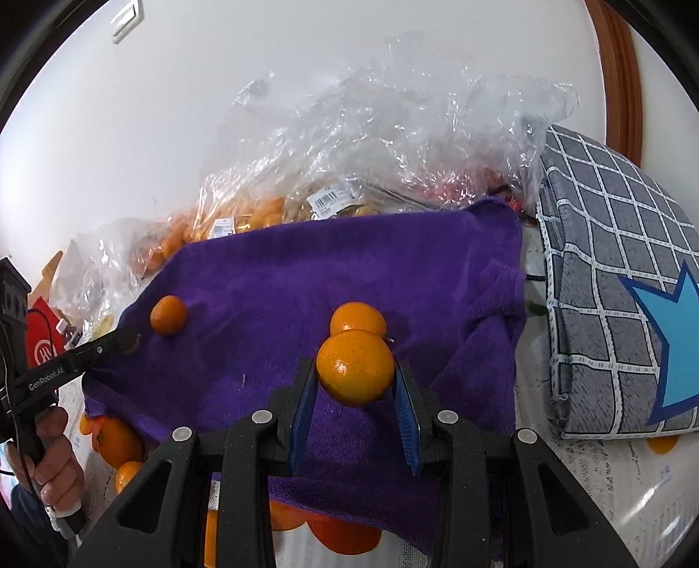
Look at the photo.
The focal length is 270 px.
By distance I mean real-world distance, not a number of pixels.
point (207, 214) distance from point (192, 258):
4.0in.
measured distance point (129, 357) to point (461, 199):
14.6in.
3D distance between point (373, 443) and point (381, 388):
1.6in.
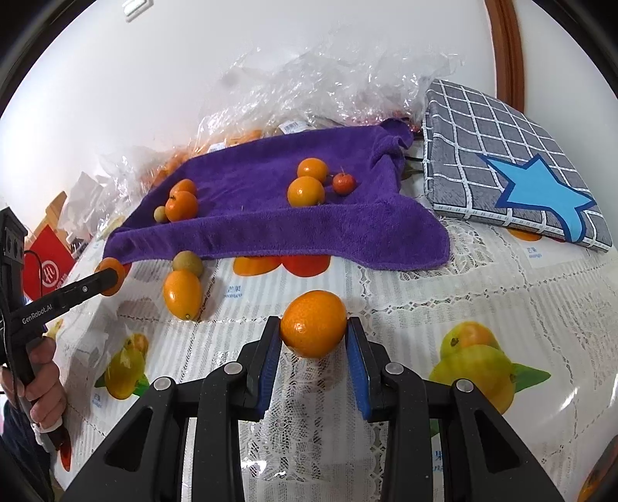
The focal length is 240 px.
point (443, 114) distance from point (388, 301):
10.8in.
measured distance point (153, 136) to point (382, 299):
26.3in.
3D distance between point (298, 241) and point (218, 363):
4.1in.
